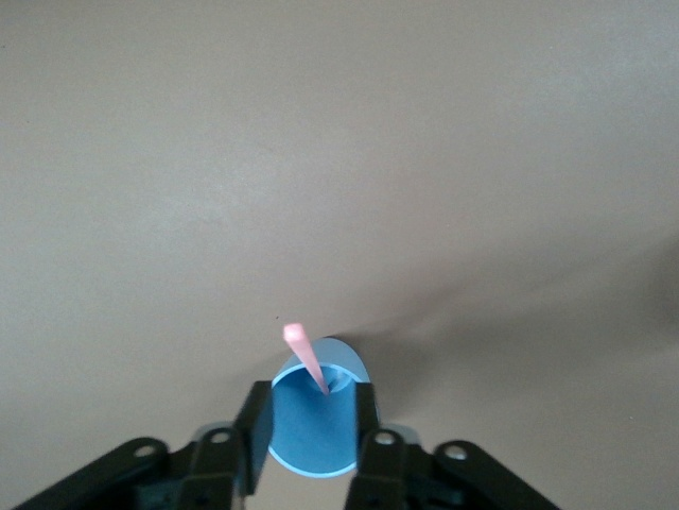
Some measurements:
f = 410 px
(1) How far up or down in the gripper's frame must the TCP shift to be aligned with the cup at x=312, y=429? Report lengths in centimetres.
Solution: 8.9 centimetres down
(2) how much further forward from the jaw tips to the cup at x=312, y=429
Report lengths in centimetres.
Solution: ~13.9 centimetres
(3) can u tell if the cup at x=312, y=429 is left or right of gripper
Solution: left
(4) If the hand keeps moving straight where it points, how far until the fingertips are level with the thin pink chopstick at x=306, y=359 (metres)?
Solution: ~0.063 metres
